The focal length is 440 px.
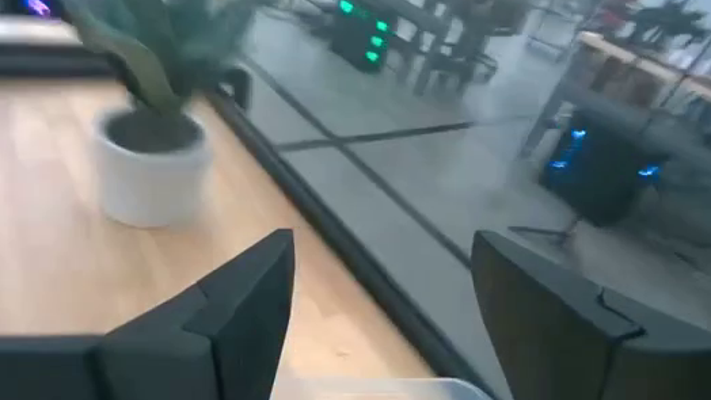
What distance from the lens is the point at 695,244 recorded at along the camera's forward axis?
260.0 centimetres

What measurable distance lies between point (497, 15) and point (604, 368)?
361.8cm

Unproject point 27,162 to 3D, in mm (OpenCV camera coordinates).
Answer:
(-308, -36, 399)

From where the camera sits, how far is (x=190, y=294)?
0.07 metres

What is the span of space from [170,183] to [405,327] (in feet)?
0.76

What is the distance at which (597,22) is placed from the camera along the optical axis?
298.1 centimetres

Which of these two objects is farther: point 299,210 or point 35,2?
point 35,2

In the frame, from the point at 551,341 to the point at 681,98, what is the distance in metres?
3.12

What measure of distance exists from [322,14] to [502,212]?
2237mm

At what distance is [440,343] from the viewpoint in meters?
0.36

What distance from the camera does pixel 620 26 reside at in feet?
9.54

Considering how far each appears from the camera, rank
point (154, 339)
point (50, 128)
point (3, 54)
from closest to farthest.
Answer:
point (154, 339) < point (50, 128) < point (3, 54)

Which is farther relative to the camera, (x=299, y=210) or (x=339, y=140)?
(x=339, y=140)

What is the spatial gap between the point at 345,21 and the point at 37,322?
11.750 feet

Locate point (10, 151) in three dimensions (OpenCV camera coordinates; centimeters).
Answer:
(-32.8, -4.6, 40.2)

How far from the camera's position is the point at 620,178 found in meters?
2.52

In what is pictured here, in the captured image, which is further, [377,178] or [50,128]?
[377,178]

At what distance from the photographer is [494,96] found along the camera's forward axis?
10.832 feet

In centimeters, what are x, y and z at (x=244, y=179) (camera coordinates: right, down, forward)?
(-12.2, -2.3, 48.0)

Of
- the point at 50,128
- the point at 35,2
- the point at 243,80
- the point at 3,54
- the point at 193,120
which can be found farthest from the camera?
the point at 35,2

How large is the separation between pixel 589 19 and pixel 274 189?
10.774 ft

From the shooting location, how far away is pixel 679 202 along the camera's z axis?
2.59m

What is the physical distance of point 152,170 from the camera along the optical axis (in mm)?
349
